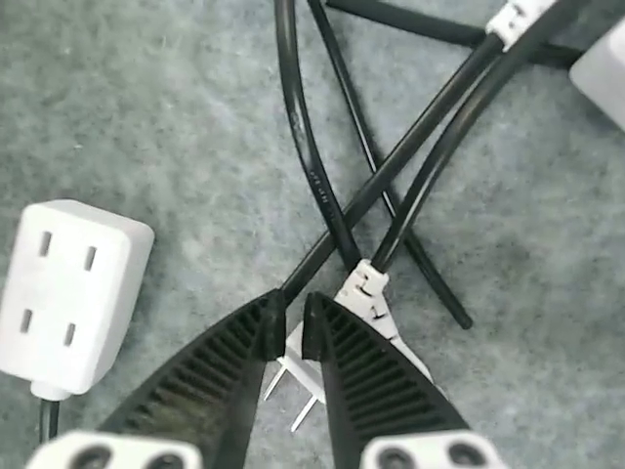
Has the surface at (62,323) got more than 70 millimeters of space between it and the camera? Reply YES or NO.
YES.
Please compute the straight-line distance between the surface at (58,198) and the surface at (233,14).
Approximately 76 millimeters.
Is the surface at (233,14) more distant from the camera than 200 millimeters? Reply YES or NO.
NO.
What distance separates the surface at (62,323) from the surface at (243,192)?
Estimated: 60 millimeters.
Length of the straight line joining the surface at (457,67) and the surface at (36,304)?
About 132 millimeters.
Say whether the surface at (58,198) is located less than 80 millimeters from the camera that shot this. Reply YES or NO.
NO.
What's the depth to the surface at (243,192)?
132 millimeters, roughly.
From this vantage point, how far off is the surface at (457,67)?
Depth: 124 millimeters.
